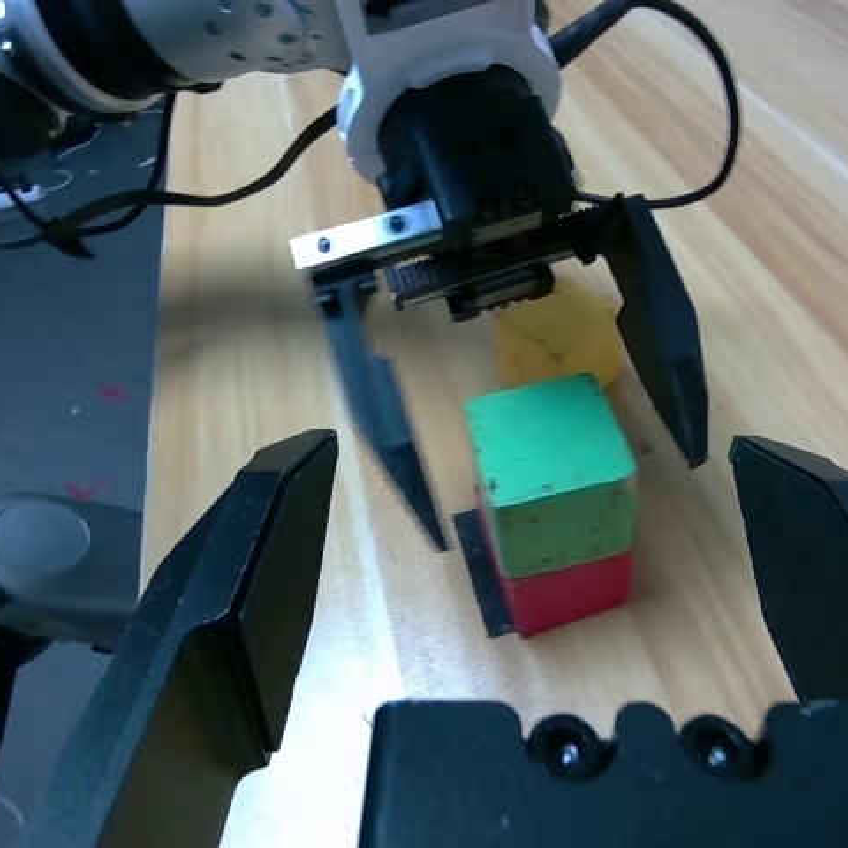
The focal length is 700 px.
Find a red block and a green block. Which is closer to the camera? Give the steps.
Red block: pixel (567, 589), depth ~ 21.9 cm
Green block: pixel (548, 460), depth ~ 19.3 cm
Depths: 19.3 < 21.9
Answer: green block
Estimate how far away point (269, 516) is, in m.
0.095
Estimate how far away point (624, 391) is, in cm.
30.3
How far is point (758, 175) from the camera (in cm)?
39.8
